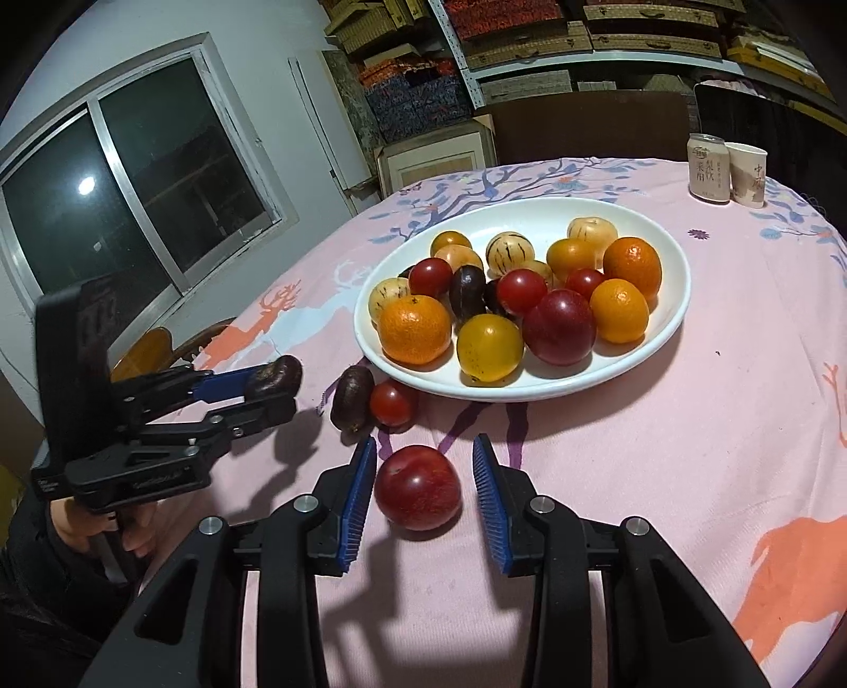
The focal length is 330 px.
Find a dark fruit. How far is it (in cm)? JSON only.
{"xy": [469, 280], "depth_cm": 20.5}
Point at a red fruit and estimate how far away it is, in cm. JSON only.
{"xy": [416, 488], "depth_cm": 11.3}
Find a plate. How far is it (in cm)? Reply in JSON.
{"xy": [542, 220], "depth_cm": 29.4}
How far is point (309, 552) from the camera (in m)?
0.06
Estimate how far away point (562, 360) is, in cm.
16.1
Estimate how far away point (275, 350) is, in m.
0.32
